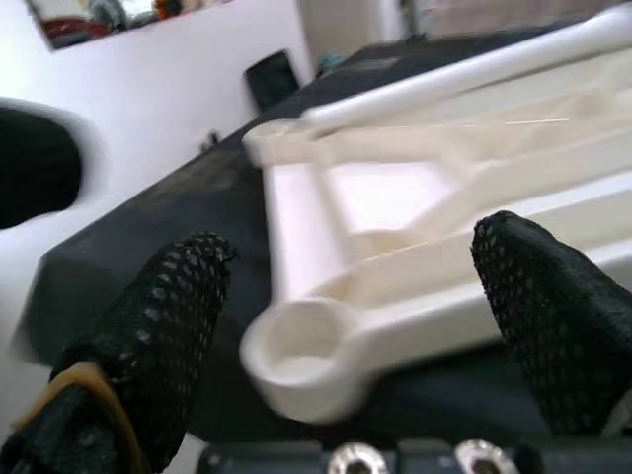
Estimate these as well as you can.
> In the actual world, pixel x=591, y=373 is how far from pixel x=219, y=266 (inches)?
2.9 inches or so.
> Relative to the camera, is pixel x=591, y=373 farther off than pixel x=498, y=57? (Y/N)
N
> Would pixel x=556, y=367 be more than 6.3 inches from the camera in this shot? (Y/N)
N
> How far do you reckon pixel x=175, y=305 is from pixel x=556, y=367 (inches)?
It's about 2.7 inches.
> Measure how far pixel x=157, y=256 and pixel x=183, y=384 are from each other. Answer in inches.
1.0 inches
> Which of pixel x=175, y=305 and pixel x=219, y=266 is the camera farther from?
I think pixel x=219, y=266.
